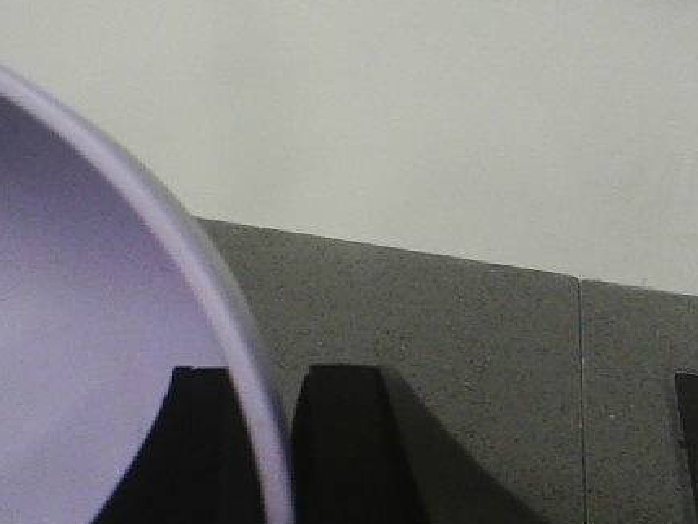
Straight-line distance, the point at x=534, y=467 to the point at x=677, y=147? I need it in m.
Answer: 0.262 m
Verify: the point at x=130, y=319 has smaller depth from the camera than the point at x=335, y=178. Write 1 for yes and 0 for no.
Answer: 1
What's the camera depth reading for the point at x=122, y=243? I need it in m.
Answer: 0.140 m
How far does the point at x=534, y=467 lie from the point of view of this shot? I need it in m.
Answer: 0.513 m
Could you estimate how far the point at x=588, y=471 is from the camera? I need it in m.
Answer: 0.514 m
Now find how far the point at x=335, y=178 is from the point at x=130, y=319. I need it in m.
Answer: 0.549 m
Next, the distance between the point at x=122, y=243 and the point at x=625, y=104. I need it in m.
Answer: 0.530 m
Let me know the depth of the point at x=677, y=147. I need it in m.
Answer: 0.608 m
